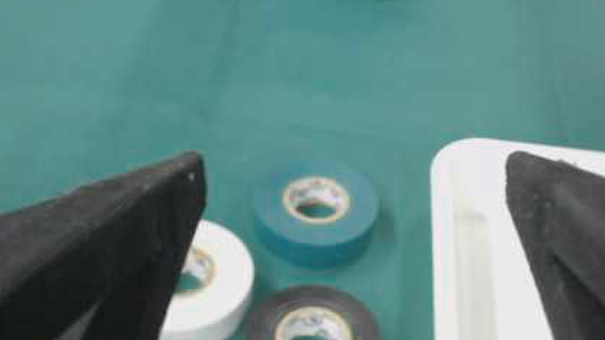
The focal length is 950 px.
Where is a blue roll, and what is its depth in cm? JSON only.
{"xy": [316, 209], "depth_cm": 52.8}
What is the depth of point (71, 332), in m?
0.126
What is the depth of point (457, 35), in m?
0.697
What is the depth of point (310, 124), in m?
0.593
